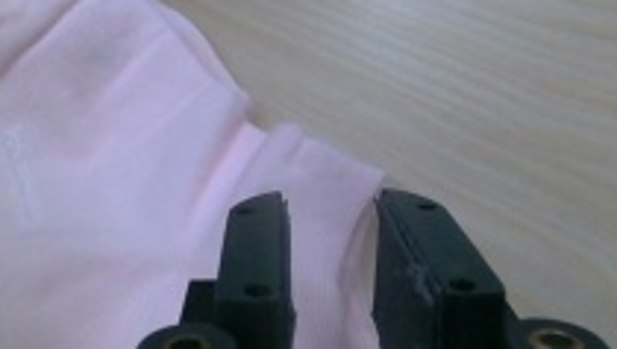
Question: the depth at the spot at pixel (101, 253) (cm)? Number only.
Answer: 14.9

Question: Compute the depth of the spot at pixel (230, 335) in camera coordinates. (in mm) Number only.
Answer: 72

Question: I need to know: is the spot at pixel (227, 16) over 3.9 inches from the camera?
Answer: yes

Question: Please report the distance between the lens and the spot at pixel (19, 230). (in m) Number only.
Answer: 0.163

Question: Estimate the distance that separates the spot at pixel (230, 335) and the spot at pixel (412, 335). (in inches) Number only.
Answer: 0.9

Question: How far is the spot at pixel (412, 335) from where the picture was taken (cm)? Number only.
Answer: 7.7

